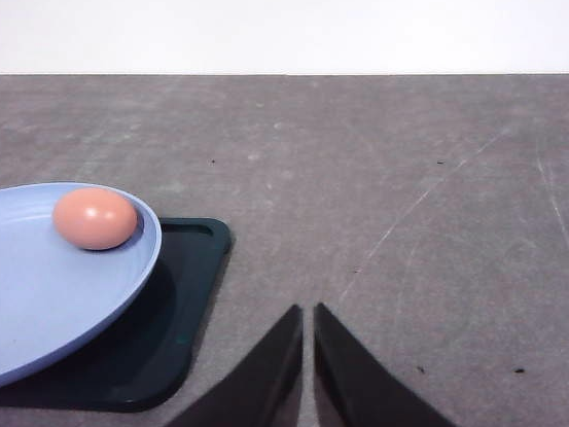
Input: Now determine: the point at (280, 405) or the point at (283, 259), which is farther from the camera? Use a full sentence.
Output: Between the point at (280, 405) and the point at (283, 259), the one lying at greater depth is the point at (283, 259).
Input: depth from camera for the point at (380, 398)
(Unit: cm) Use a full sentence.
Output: Along the camera's viewing axis, the point at (380, 398) is 7.6cm out.
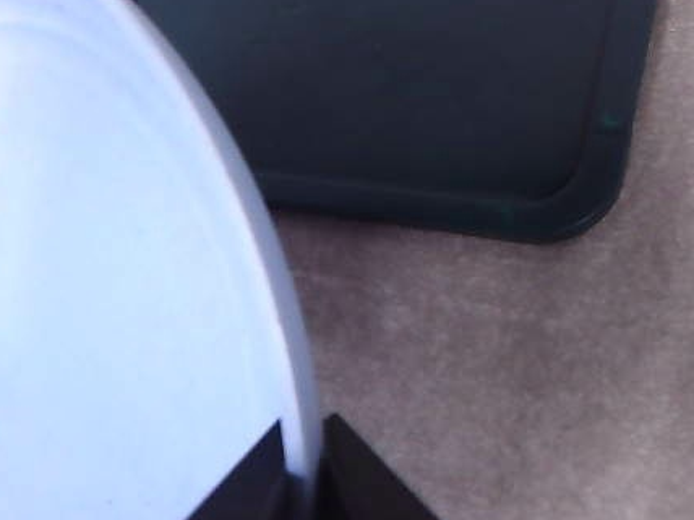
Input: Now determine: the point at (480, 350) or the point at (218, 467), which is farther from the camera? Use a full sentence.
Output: Between the point at (480, 350) and the point at (218, 467), the one lying at greater depth is the point at (480, 350).
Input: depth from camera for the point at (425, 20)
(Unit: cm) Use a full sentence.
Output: Along the camera's viewing axis, the point at (425, 20) is 26.3cm out.
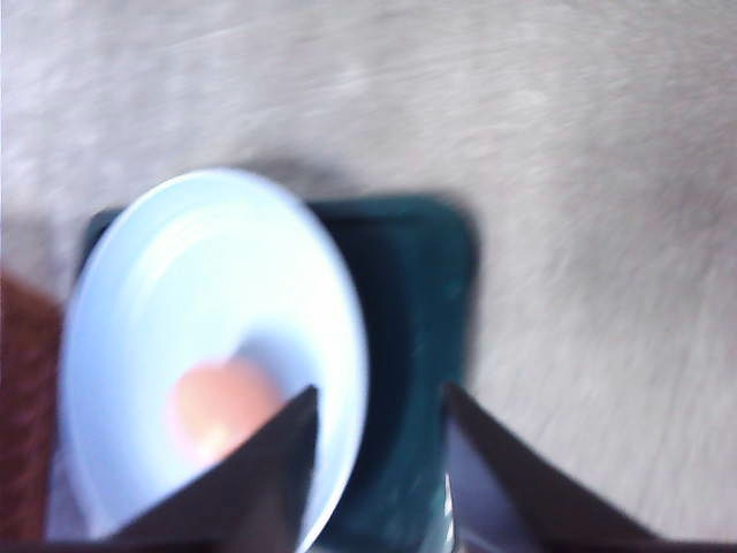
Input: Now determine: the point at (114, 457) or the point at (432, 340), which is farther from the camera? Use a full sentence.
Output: Between the point at (114, 457) and the point at (432, 340), the one lying at greater depth is the point at (114, 457).
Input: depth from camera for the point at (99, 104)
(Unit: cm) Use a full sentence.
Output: Along the camera's viewing axis, the point at (99, 104) is 36.4cm out.
